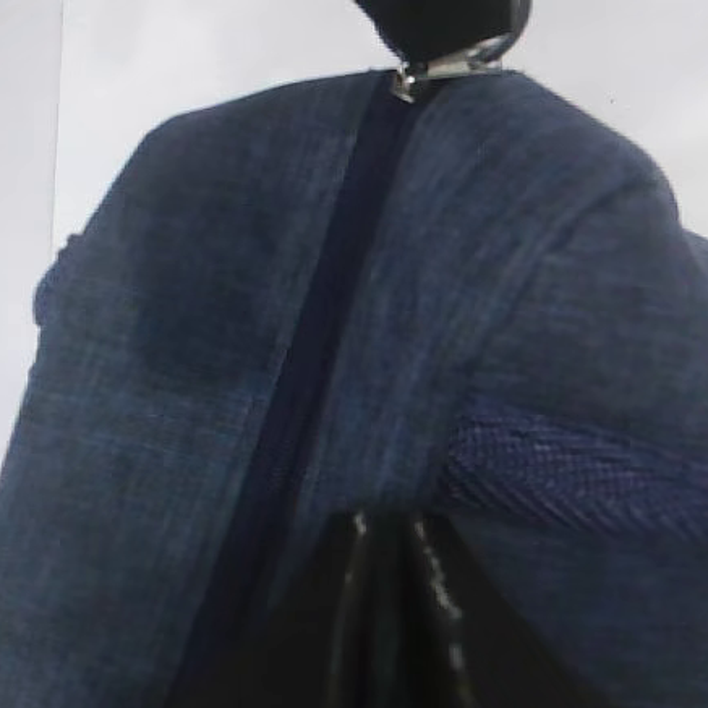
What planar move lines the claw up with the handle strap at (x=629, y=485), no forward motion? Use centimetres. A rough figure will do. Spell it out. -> right: four centimetres; up: one centimetre
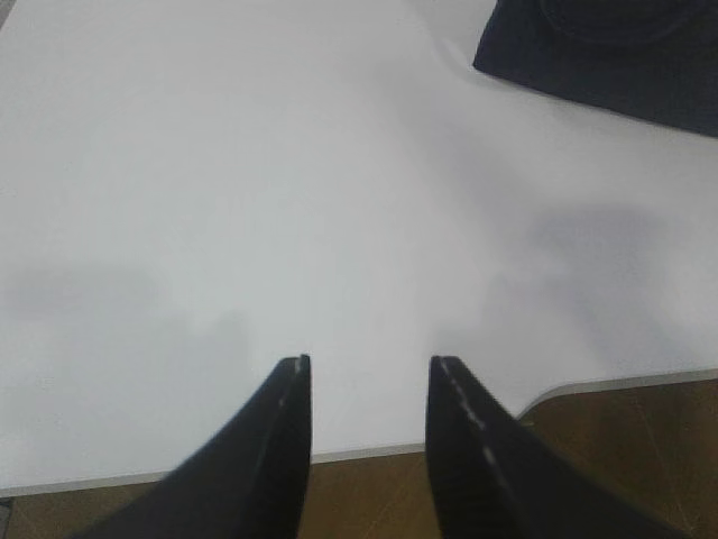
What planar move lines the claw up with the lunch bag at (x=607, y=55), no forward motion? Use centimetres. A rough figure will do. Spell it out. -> right: eighteen centimetres; up: six centimetres
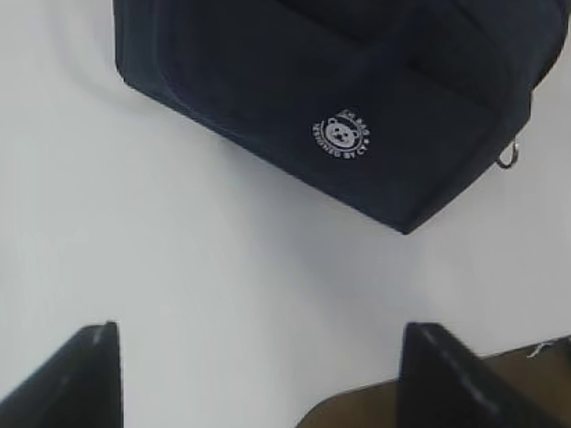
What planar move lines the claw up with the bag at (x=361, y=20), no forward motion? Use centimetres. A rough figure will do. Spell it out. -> right: five centimetres; up: four centimetres
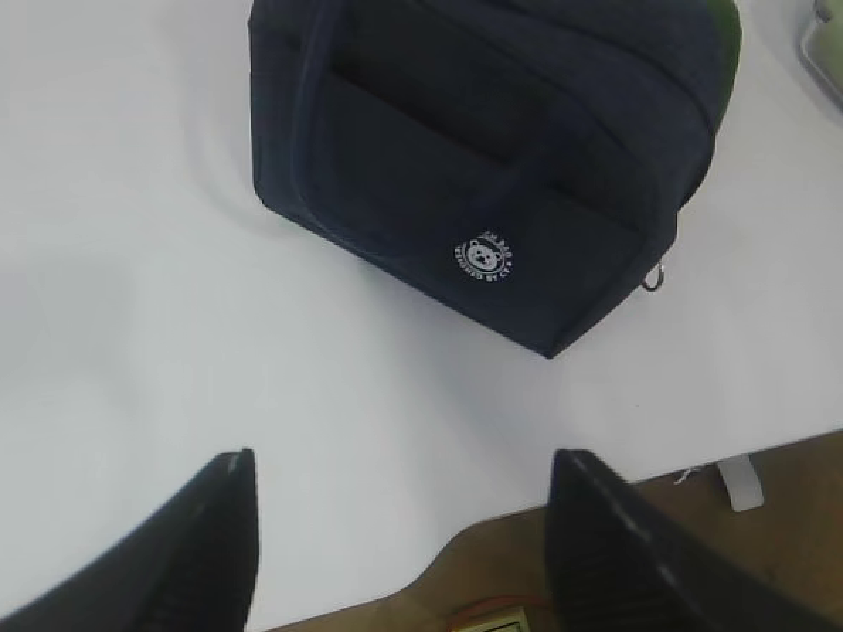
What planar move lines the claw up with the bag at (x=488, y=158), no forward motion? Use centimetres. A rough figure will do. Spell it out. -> right: four centimetres; up: three centimetres
